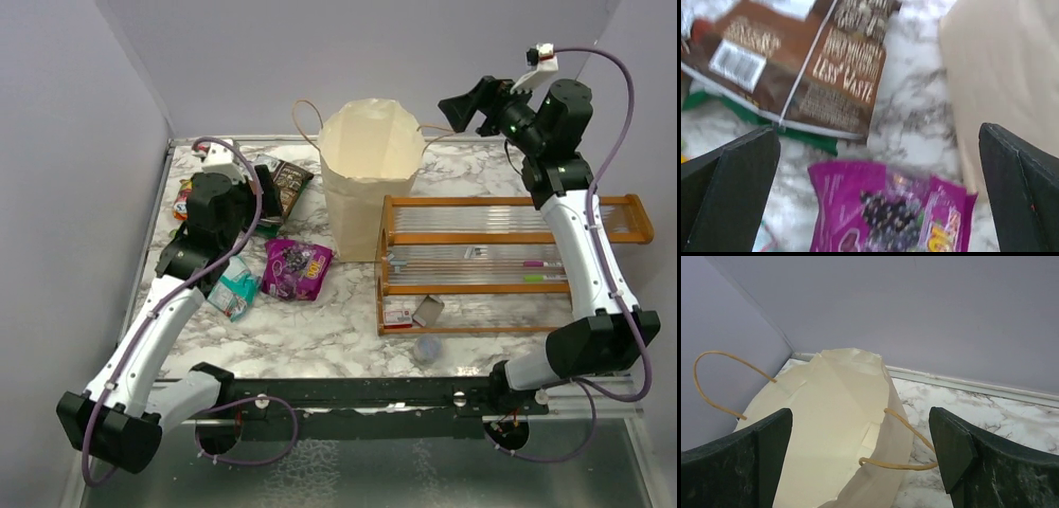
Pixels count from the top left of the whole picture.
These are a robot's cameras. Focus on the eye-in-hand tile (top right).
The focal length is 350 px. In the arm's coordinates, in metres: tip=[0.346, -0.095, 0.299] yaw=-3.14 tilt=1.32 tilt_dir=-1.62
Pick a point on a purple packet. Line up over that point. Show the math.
Purple packet: at (888, 227)
Going straight down, the gripper lands at: (838, 201)
Offset right in the picture ≈ 0.052 m
Offset up in the picture ≈ -0.022 m
Picture right, in the arm's axes = (cos(yaw), sin(yaw)) = (cos(-3.14), sin(-3.14)) = (-1.000, -0.002)
Picture up, in the arm's axes = (-sin(yaw), cos(yaw)) = (0.002, -1.000)
Move = offset right * picture right + offset up * picture up = 0.052 * (-1.000, -0.002) + (-0.022) * (0.002, -1.000) = (-0.052, 0.022) m
New position = tip + move = (0.346, -0.095) + (-0.052, 0.022) = (0.294, -0.073) m
Distance to move = sqrt((-0.052)^2 + 0.022^2) = 0.056 m
Lined up to begin with (within 0.02 m)? 0.056 >= 0.02, so no
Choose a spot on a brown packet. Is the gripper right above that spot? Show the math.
Brown packet: at (806, 52)
Going straight down, the gripper lands at: (838, 201)
Offset right in the picture ≈ -0.042 m
Offset up in the picture ≈ 0.133 m
Picture right, in the arm's axes = (cos(yaw), sin(yaw)) = (cos(-3.14), sin(-3.14)) = (-1.000, -0.002)
Picture up, in the arm's axes = (-sin(yaw), cos(yaw)) = (0.002, -1.000)
Move = offset right * picture right + offset up * picture up = -0.042 * (-1.000, -0.002) + 0.133 * (0.002, -1.000) = (0.042, -0.133) m
New position = tip + move = (0.346, -0.095) + (0.042, -0.133) = (0.388, -0.228) m
Distance to move = sqrt(0.042^2 + (-0.133)^2) = 0.139 m
Lined up (within 0.02 m)? 0.139 >= 0.02, so no
